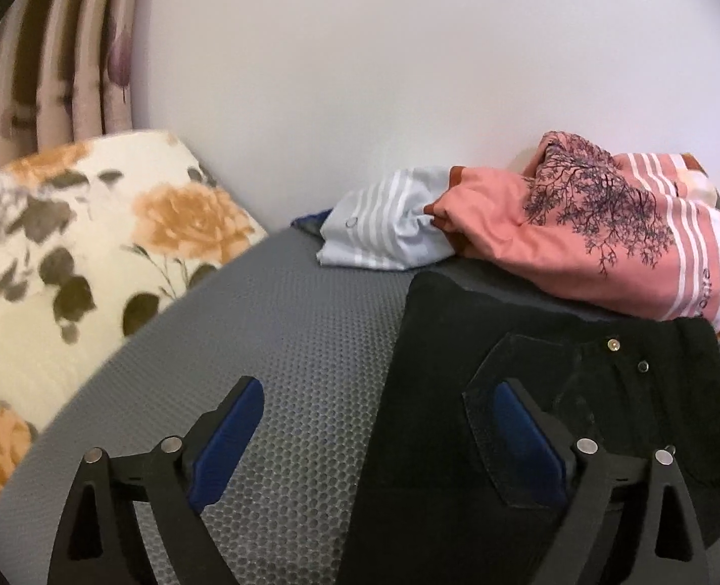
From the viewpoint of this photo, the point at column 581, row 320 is 7.5 in away.
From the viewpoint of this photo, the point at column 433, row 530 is 3.8 in away.
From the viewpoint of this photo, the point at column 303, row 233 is 16.6 in away.
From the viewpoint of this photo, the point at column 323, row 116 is 16.5 in away.
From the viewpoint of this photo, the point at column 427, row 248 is 12.7 in away.
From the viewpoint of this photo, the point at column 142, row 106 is 19.5 in away.
